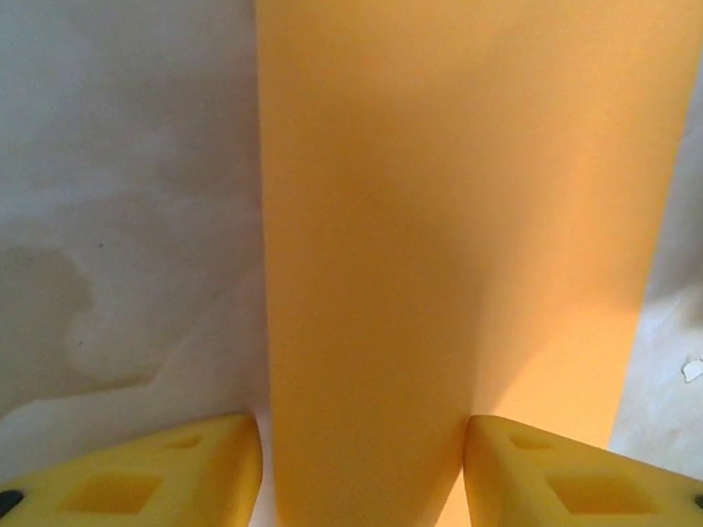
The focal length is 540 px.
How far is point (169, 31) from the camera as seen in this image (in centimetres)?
6.4

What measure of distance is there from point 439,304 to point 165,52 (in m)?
0.059

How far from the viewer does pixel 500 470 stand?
0.245 ft

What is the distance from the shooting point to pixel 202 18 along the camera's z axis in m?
0.064

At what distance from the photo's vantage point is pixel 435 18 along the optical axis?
0.076 metres

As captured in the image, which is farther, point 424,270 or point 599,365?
point 599,365

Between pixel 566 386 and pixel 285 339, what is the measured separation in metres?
0.070

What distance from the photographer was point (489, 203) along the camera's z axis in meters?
0.092

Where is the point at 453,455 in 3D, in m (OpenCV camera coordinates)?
(0.020, 0.038, 0.105)

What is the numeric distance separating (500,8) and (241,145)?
4.5 cm

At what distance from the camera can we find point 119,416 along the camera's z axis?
0.080 meters

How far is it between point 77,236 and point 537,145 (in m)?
0.073

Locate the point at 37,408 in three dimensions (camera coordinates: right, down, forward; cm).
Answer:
(-4.4, 2.0, 7.4)

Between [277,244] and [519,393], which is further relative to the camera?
[519,393]

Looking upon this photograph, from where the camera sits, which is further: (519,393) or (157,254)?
(519,393)

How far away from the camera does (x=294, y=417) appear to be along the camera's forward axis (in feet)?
0.295

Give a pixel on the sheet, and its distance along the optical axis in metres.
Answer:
[470, 119], 0.084 metres

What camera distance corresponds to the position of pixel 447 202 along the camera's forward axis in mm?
88
